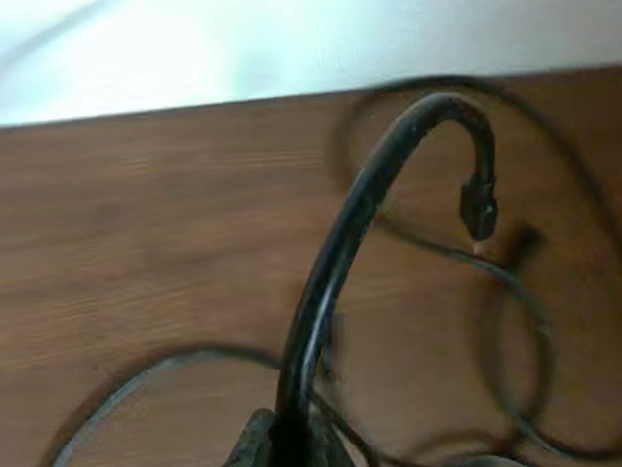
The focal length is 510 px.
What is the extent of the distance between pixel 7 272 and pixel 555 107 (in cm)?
40.8

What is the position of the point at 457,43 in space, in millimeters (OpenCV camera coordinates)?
(100, -129, 353)

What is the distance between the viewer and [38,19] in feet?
0.793

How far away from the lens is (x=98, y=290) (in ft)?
0.988

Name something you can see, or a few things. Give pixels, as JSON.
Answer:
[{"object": "small plug", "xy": [479, 211]}, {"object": "black held cable", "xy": [338, 266]}]

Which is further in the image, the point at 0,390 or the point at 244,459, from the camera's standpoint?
the point at 0,390

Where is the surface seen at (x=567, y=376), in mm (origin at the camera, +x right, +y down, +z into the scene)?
(175, 98, 349)

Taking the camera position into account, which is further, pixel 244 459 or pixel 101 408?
pixel 101 408

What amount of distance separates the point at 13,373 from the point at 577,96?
44.8cm

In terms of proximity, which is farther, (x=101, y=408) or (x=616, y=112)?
(x=616, y=112)

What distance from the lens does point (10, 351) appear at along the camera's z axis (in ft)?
0.926

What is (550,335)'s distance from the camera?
1.164 feet

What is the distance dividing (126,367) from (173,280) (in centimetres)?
5.8

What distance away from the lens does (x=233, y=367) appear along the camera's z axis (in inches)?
12.02

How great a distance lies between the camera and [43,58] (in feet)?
0.884

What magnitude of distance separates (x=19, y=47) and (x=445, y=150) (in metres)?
0.277

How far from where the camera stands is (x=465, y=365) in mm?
336

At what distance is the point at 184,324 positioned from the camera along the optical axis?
0.306 meters
